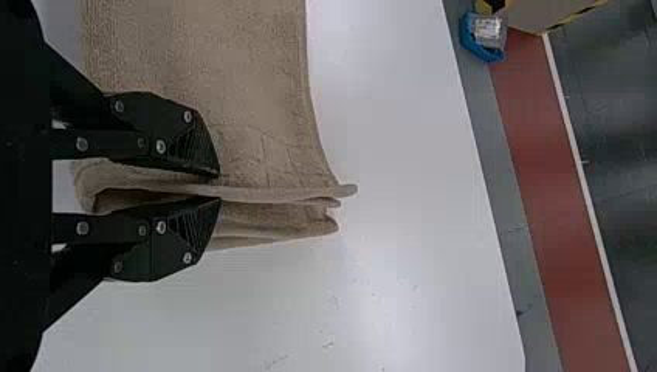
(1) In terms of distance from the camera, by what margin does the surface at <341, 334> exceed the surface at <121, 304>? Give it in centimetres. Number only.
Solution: 7.8
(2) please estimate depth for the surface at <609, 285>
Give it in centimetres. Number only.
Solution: 238.2
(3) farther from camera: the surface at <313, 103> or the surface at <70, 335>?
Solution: surface at <313, 103>
